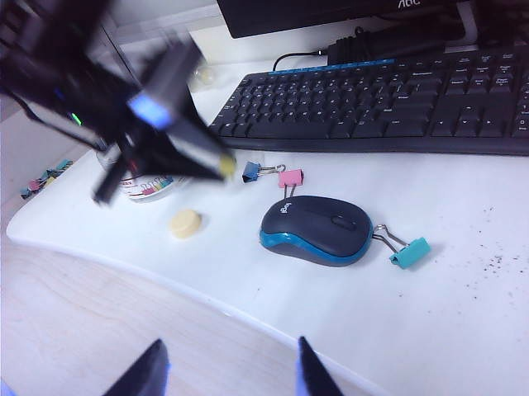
1. How far must I translate sideways so my jaws align with the small blue paper clamp at (x=414, y=251)?
(A) 4.4 in to the right (B) 4.4 in to the left
(A)
2. Find: distance between gripper tips and the mouse at (x=320, y=230).
(A) 4.4 in (B) 8.1 in
(B)
